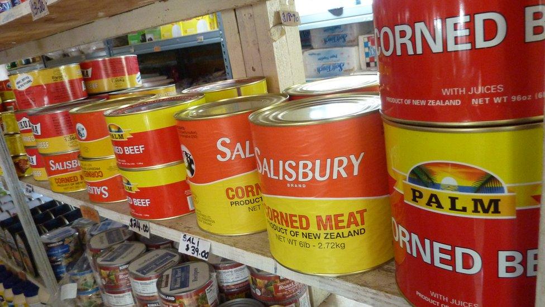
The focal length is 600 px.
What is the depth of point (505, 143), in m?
0.496
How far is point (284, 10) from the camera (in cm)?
95.9
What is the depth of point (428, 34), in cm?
49.9
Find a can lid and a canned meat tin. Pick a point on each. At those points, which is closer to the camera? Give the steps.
Can lid: at (317, 110), depth ≈ 70.5 cm
Canned meat tin: at (325, 183), depth ≈ 62.1 cm
Depths: 62.1 < 70.5
Closer to the camera: canned meat tin
